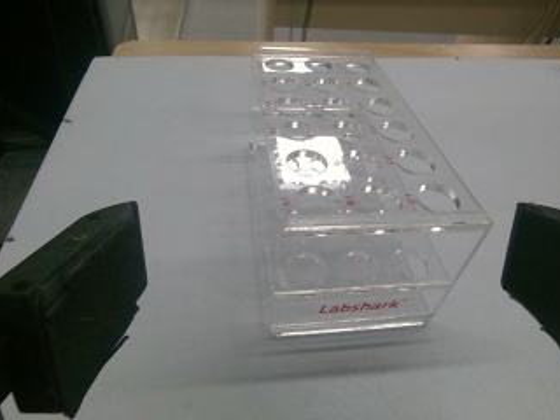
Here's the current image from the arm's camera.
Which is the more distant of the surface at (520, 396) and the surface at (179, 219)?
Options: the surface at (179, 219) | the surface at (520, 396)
the surface at (179, 219)
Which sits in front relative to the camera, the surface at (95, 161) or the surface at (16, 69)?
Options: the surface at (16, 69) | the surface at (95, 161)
the surface at (95, 161)
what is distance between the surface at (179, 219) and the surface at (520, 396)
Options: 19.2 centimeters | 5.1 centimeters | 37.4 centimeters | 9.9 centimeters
19.2 centimeters
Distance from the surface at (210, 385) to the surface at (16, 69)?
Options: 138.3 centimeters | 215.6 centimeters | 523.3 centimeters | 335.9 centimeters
138.3 centimeters
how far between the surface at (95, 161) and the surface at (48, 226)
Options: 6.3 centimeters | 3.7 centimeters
6.3 centimeters
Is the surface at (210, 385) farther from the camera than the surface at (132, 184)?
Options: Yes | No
No
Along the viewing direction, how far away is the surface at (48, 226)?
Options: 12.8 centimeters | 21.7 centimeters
21.7 centimeters
